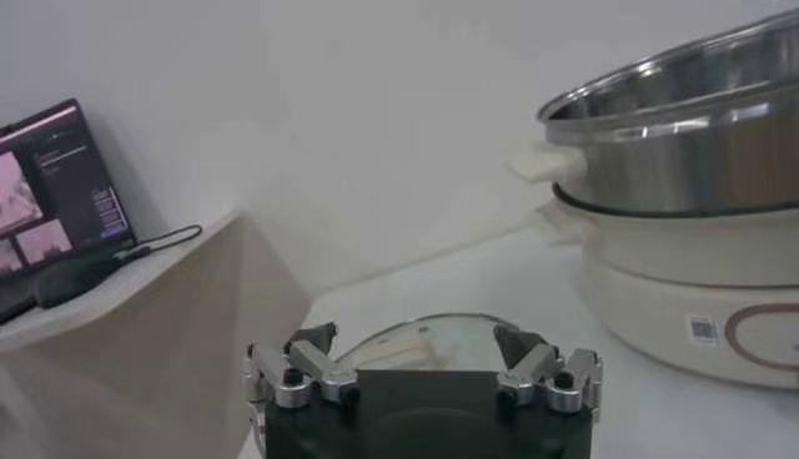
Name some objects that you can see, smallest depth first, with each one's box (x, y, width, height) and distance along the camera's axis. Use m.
1. stainless steel steamer pot: [511, 10, 288, 207]; 0.238 m
2. white electric cooking pot: [578, 254, 221, 136]; 0.279 m
3. clear glass lid: [338, 313, 178, 59]; 0.485 m
4. black laptop: [0, 100, 135, 223]; 0.695 m

